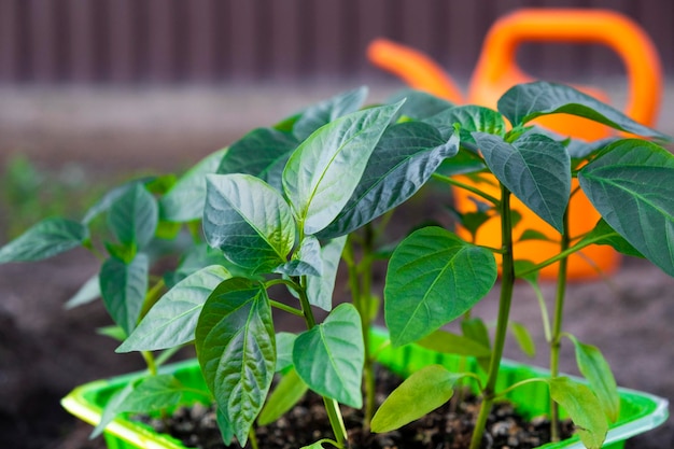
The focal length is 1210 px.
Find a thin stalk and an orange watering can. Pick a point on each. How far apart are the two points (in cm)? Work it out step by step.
Thin stalk: pixel (559, 324), depth ≈ 66.2 cm
Orange watering can: pixel (508, 75), depth ≈ 128.5 cm
Gap across the image ≈ 22.1 cm
Depth gap = 128.5 − 66.2 = 62.3 cm
Straight-line distance = √(gap across the image² + depth gap²) = √(22.1² + 62.3²) = 66.1 cm
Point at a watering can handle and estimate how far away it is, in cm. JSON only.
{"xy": [577, 32], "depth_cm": 118.3}
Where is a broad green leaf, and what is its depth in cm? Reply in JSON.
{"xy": [564, 102], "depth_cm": 60.7}
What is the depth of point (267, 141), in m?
0.635
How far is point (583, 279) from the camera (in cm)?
130.3
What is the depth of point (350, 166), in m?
0.553
